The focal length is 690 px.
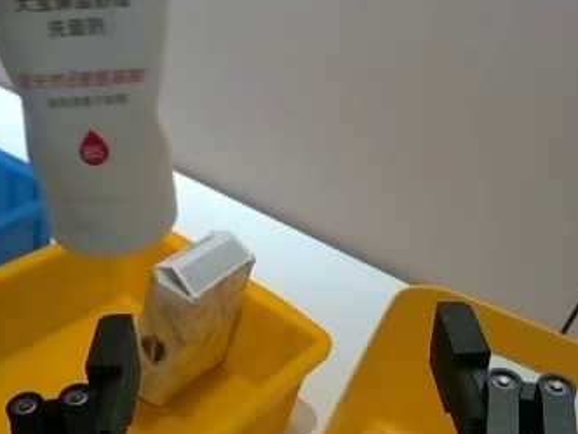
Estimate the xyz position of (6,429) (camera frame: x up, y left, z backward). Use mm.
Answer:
(-125, 166, -387)

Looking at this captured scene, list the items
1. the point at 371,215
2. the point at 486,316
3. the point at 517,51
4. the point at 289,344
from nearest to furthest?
the point at 486,316 < the point at 289,344 < the point at 517,51 < the point at 371,215

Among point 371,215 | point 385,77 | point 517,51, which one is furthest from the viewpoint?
point 371,215

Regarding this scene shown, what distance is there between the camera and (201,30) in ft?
2.06

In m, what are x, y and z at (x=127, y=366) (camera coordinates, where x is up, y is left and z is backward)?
(-0.038, 0.041, -0.172)

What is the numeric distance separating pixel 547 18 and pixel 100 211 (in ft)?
1.27

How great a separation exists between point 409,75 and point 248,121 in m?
0.16

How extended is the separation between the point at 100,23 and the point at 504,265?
0.47m

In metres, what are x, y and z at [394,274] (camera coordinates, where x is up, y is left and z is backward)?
(-0.053, -0.096, -0.631)

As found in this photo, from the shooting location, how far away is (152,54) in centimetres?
19.0

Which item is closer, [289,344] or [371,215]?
[289,344]

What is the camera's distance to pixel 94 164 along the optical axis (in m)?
0.21

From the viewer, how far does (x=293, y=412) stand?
1.509 ft

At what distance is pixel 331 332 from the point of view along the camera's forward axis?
1.779 feet

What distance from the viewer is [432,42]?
536mm

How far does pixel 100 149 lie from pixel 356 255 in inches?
18.02

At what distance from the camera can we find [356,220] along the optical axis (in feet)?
2.06

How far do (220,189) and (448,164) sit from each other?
9.22 inches

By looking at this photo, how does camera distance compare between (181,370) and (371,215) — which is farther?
(371,215)

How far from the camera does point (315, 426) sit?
1.493ft

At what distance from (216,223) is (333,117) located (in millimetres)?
144

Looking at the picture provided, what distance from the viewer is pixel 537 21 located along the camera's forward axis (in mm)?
497

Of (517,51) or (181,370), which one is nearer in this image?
(181,370)
